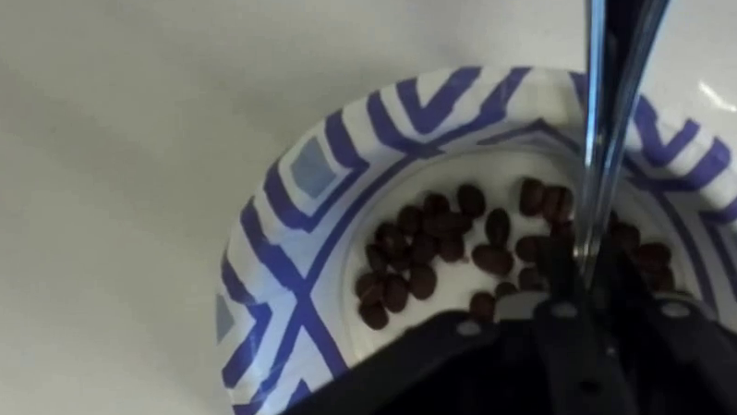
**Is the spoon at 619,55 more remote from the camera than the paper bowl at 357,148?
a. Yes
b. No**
b

